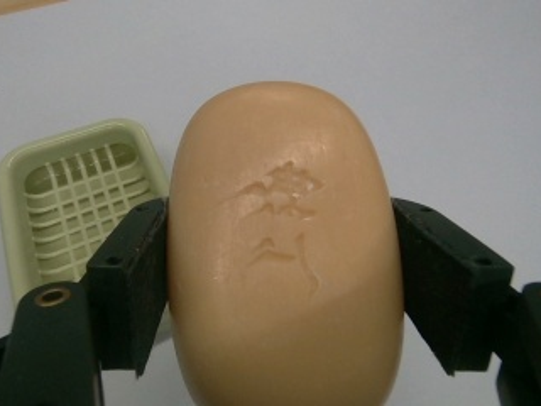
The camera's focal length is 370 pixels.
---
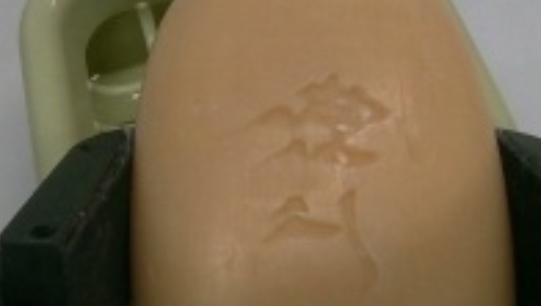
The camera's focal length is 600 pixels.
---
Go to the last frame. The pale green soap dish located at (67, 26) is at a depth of 12.2 centimeters.
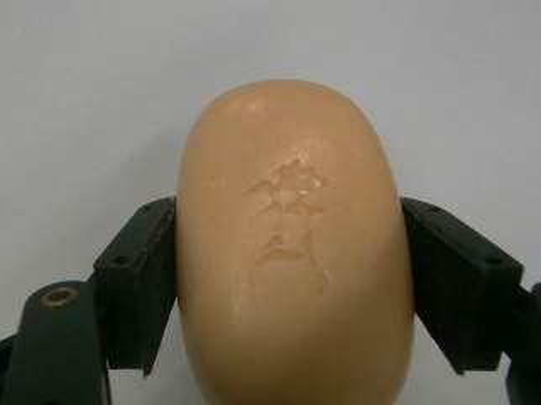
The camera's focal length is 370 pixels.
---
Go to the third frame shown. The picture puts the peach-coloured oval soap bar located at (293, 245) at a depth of 7.6 centimeters.
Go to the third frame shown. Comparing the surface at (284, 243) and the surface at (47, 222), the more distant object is the surface at (47, 222).
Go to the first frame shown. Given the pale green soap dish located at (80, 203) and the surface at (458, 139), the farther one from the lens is the surface at (458, 139).
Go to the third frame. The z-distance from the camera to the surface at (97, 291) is 6.5 centimeters.
